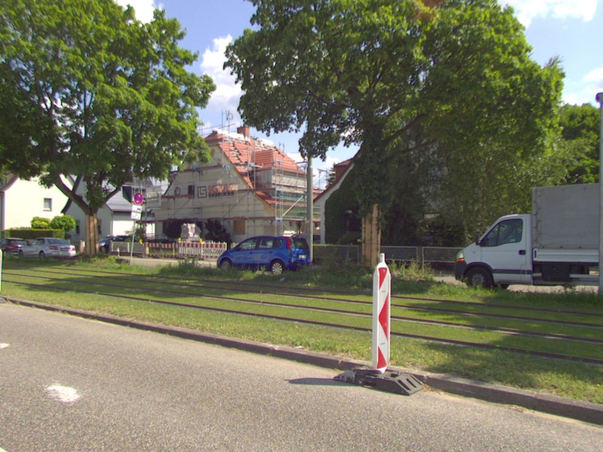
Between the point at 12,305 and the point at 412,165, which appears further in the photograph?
the point at 412,165

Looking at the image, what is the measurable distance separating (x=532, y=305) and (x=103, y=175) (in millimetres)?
23486

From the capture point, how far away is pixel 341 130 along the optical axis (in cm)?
2181

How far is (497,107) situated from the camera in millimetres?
14191

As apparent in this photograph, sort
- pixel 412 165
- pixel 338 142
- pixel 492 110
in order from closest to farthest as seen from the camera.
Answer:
pixel 492 110, pixel 338 142, pixel 412 165

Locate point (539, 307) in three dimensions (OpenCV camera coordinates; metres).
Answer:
(5.03, 1.68, 11.47)

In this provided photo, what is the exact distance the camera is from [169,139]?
83.6 feet

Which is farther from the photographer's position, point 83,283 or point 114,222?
point 114,222

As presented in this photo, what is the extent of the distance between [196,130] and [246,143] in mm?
15932

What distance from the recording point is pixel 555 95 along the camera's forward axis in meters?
14.0

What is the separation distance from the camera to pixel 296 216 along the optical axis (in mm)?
38585

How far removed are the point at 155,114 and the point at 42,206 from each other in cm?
4566

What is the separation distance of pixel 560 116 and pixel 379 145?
4993 millimetres

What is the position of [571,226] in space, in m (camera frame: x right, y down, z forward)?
(6.67, 0.00, 13.46)

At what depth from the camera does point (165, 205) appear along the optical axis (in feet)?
143

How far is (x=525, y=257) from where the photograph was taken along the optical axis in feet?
46.1

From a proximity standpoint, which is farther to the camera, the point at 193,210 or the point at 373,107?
the point at 193,210

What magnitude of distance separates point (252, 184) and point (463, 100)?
25322 millimetres

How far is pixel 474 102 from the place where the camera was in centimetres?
1652

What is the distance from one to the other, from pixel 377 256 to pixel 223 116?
81.7 feet

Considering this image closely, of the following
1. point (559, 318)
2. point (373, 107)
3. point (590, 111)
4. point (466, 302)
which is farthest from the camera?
point (590, 111)

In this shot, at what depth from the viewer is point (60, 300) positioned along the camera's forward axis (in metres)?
10.9

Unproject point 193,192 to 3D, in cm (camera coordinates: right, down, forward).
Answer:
(-865, -259, 4000)
